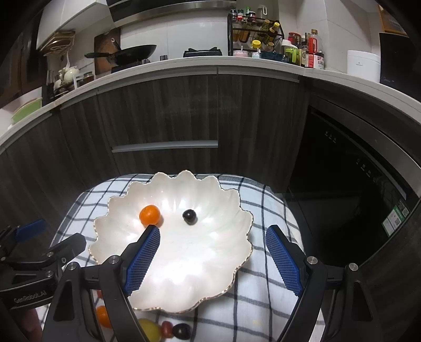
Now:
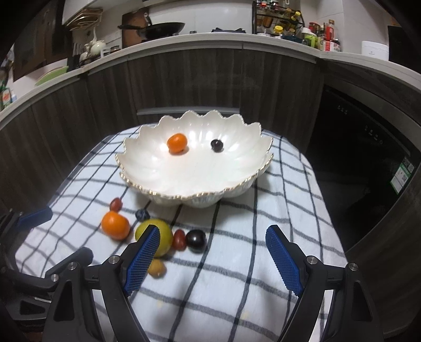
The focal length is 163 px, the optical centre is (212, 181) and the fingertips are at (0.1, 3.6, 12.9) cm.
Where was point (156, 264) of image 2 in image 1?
out of view
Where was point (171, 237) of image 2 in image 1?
[159, 329]
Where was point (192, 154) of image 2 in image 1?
[166, 227]
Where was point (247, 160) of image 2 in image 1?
[225, 236]
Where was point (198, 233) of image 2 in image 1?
[182, 327]
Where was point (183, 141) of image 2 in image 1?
[156, 215]
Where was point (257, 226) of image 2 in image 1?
[238, 313]
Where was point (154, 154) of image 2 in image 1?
[127, 229]
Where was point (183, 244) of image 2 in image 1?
[170, 334]
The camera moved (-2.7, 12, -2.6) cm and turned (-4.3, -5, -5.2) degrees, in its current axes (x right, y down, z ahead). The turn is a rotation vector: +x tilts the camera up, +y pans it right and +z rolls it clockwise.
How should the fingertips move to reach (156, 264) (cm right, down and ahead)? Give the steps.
Match in image 1: out of view, so can't triangulate
Estimated depth ~ 16.3 cm
Right of the camera ~ -6.5 cm
Down from the camera ~ 9.6 cm
Offset = (right, down, depth) - fingertips = (-6.5, 9.6, 16.3) - (0.1, 3.6, 12.9) = (-6.6, 6.0, 3.4) cm
Between the fingers? no
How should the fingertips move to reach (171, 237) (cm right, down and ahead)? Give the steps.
Match in image 1: (159, 329)
Lens distortion: too large to triangulate
Estimated depth ~ 18.1 cm
Right of the camera ~ -5.0 cm
Down from the camera ~ 6.7 cm
Offset = (right, down, depth) - fingertips = (-5.0, 6.7, 18.1) - (0.1, 3.6, 12.9) = (-5.1, 3.1, 5.2) cm
Between the fingers? no
